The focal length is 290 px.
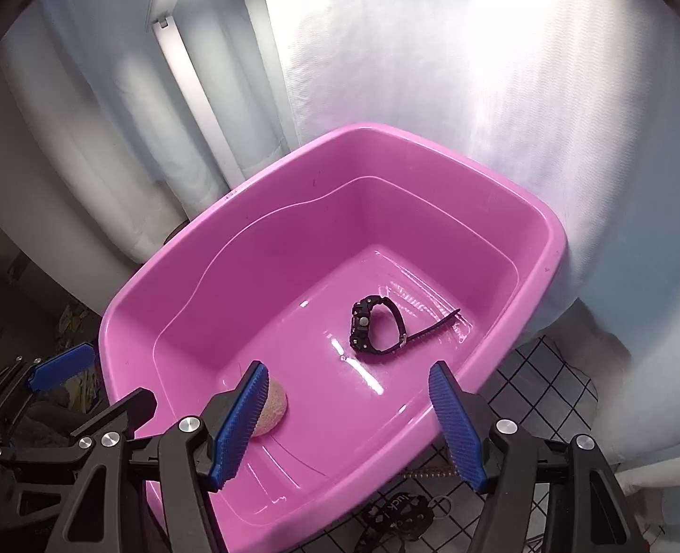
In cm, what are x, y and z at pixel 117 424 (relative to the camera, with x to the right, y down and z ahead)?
(-9.9, 6.2, 8.7)

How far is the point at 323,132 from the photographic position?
287 millimetres

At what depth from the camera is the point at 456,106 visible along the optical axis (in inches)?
9.61

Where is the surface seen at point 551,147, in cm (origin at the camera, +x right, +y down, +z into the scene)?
(14.2, -9.3, 14.6)

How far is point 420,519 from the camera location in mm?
214

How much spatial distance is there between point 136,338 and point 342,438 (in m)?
0.242

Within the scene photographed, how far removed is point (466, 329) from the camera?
0.326 meters

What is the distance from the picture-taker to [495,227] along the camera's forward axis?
0.231 m

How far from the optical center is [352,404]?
304 mm

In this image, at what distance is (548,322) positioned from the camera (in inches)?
8.97

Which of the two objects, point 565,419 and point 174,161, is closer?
point 565,419

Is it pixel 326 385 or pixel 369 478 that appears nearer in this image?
pixel 369 478

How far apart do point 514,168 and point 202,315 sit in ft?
1.104

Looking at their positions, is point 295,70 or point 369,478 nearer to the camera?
point 369,478

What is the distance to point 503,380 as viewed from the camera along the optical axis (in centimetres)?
28.6

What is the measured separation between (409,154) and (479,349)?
20.5cm

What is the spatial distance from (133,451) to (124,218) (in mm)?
517

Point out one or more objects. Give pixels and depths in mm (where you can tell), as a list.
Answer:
- black wristwatch (378, 325): 350 mm
- beaded chain (430, 474)
